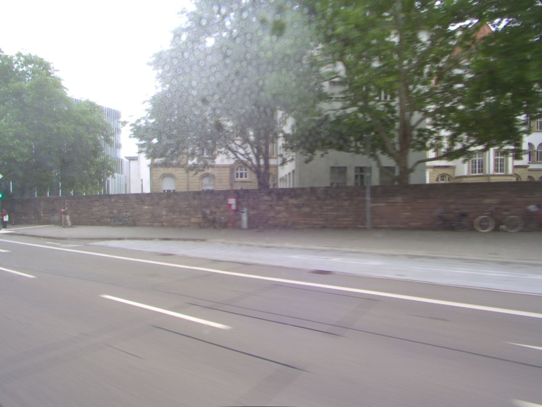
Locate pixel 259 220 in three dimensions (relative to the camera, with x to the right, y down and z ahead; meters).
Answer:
(-0.65, 0.94, 19.38)

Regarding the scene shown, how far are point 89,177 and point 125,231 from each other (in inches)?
843

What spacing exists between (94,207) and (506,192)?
25.7m

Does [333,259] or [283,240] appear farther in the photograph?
[283,240]

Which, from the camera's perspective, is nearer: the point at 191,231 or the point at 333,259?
the point at 333,259

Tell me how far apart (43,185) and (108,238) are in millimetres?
19763

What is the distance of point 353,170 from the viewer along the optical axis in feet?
88.7

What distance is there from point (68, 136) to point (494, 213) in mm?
31908

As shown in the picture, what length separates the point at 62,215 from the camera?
2299cm

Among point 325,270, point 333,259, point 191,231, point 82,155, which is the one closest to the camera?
point 325,270

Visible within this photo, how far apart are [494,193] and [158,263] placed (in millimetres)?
14968

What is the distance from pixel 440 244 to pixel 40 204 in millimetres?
29879

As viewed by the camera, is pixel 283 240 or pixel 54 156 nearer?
pixel 283 240

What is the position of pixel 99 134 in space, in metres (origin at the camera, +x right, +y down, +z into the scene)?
(-16.42, -6.33, 31.28)

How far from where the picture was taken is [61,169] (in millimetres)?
37012

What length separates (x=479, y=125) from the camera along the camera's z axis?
1707 cm

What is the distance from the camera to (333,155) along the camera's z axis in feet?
88.1

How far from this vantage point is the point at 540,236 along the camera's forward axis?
1395cm

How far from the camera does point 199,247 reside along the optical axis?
523 inches

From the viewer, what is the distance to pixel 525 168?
45147 millimetres

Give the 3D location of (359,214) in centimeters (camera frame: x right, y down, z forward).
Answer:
(456, 57, 1746)

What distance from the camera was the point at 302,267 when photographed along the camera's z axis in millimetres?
9314

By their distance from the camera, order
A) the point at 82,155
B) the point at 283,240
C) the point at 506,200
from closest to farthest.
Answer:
the point at 283,240 < the point at 506,200 < the point at 82,155
